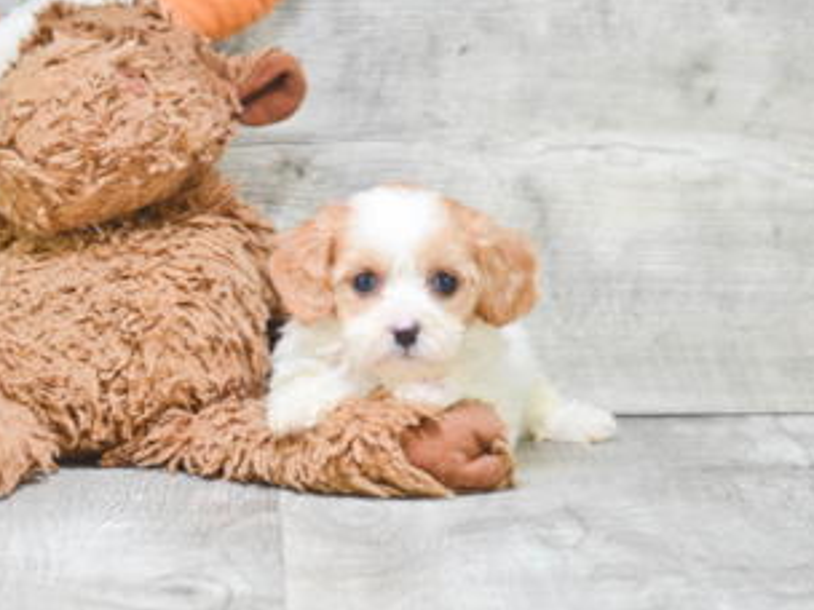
<question>Judging by the image, how wide do you think the puppy at [413, 317] is? Tell me briefly.</question>
<answer>Side to side, the width of the puppy at [413, 317] is about 194 millimetres.</answer>
